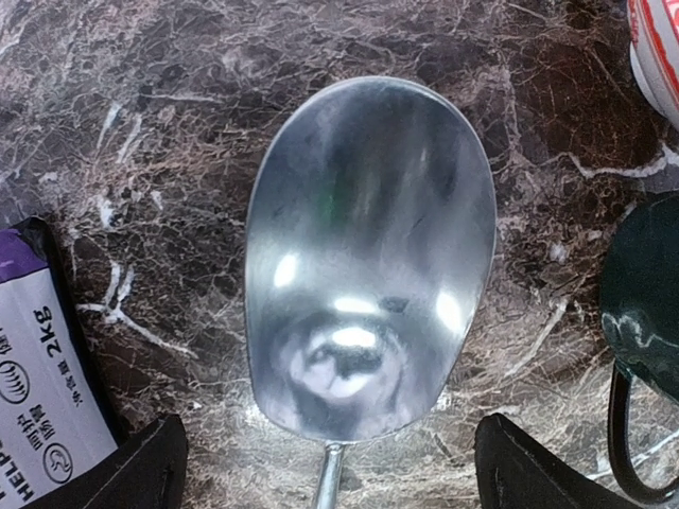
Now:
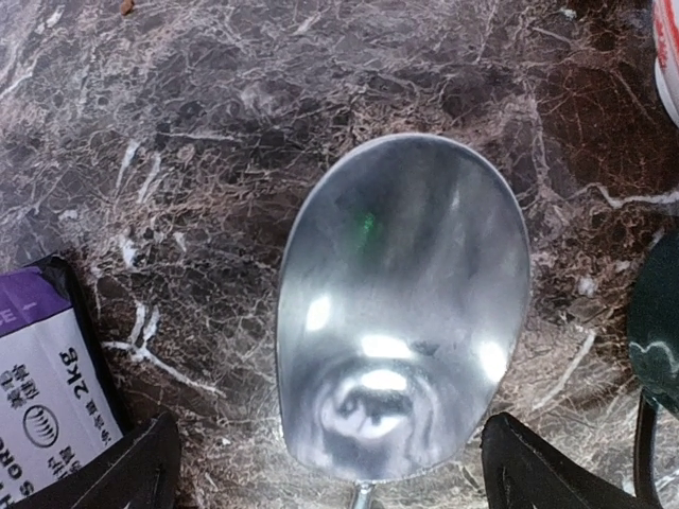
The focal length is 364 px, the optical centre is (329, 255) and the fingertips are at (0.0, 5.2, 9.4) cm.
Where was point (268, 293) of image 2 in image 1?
[241, 250]
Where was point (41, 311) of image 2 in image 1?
[18, 268]
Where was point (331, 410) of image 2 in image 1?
[301, 368]
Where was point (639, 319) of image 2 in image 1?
[611, 288]
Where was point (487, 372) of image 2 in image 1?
[455, 328]
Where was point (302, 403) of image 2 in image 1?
[272, 360]
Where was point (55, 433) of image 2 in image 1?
[26, 390]
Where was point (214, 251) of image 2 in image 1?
[190, 209]
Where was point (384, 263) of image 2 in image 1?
[353, 210]
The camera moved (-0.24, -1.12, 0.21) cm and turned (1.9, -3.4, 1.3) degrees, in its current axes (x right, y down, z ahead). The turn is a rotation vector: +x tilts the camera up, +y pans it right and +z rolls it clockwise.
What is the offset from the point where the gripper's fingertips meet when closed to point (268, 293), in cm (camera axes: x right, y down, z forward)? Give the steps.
Same point in image 1: (241, 250)
Lens distortion: small
Corrected for the turn = (241, 250) rotated by (-1.9, 3.4, -1.3) degrees = (264, 264)
Shift in y = 264 - 293 = -29 px
Pixels from centre = 264 - 255 = 9 px
Depth = (focal length * move down - pixels from centre * move ahead) / shift = (364 * (-1.12) - 9 * 0.21) / (-29) = (-407.68 - 1.89) / (-29) = -409.57 / (-29) = 14.1 cm
Right of the camera = (x - centre x) * depth / focal length = (268 - 329) * 14.1 / 364 = -2.4 cm
Down from the camera = (y - centre y) * depth / focal length = (293 - 255) * 14.1 / 364 = 1.5 cm
From the fingertips = (right, down, depth) - fingertips = (-2.4, 1.5, 14.1) - (0.0, 5.2, 9.4) = (-2.4, -3.7, 4.7) cm
Would the fingertips close on that exact spot? no
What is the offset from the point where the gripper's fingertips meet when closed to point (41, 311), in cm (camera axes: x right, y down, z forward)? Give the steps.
Same point in image 1: (18, 268)
Lens distortion: too large to triangulate
Estimated depth: about 12.3 cm
Right of the camera: about -12.6 cm
Down from the camera: about 2.4 cm
From the fingertips = (right, down, depth) - fingertips = (-12.6, 2.4, 12.3) - (0.0, 5.2, 9.4) = (-12.6, -2.8, 2.9) cm
Would the fingertips close on that exact spot? no
